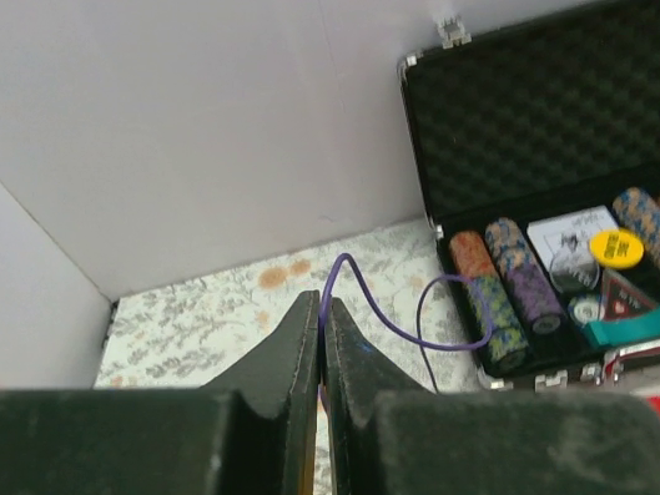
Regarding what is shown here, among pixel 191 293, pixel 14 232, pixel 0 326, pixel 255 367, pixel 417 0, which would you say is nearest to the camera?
pixel 255 367

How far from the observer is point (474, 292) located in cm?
50.3

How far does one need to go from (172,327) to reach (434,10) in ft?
1.614

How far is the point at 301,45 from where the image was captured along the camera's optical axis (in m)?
0.494

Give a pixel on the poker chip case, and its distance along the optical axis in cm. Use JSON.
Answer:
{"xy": [562, 92], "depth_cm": 50.9}

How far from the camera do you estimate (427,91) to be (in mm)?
498

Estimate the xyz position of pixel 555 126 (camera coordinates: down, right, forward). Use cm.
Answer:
(-13.2, 24.7, 53.2)

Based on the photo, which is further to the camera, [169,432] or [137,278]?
[137,278]

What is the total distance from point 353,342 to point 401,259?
52.9 cm

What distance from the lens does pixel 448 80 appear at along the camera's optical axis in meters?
0.492

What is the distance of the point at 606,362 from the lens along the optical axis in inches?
15.97

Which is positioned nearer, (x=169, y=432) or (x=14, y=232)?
(x=169, y=432)

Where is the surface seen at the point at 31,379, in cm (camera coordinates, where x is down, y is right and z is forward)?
(15.4, -34.7, 56.1)

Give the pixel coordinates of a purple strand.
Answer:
[368, 293]

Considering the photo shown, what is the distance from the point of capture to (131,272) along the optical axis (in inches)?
27.13

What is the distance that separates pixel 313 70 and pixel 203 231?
0.261 meters

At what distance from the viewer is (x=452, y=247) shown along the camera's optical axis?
56.2 cm

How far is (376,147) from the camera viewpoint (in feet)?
1.924

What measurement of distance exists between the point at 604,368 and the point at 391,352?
0.672 ft
